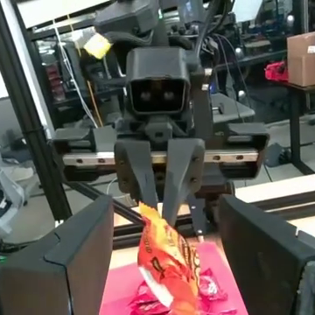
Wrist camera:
* **end effector tip to the packet @ <164, 249> distance:** 71 millimetres
